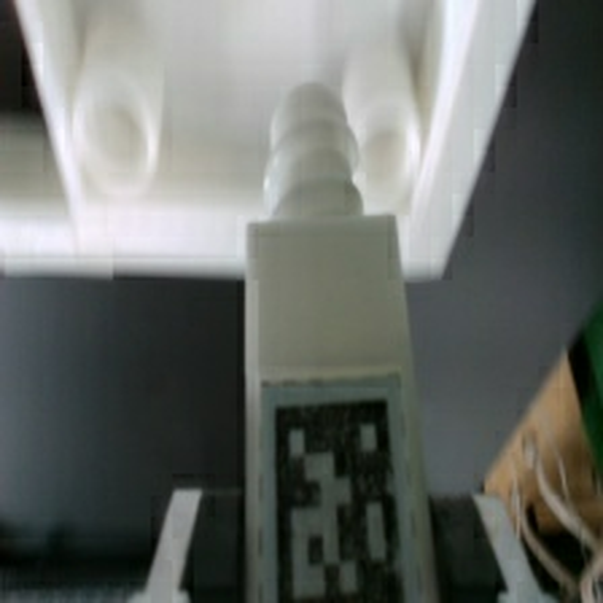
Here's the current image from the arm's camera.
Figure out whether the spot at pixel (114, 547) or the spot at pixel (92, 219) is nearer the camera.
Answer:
spot at pixel (92, 219)
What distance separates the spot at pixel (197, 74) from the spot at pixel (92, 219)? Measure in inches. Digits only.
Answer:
2.5
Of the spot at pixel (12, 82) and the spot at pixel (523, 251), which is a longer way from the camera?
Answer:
spot at pixel (523, 251)
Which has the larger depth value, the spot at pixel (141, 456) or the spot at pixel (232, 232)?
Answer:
spot at pixel (141, 456)
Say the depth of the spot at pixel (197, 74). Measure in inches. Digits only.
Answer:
8.0
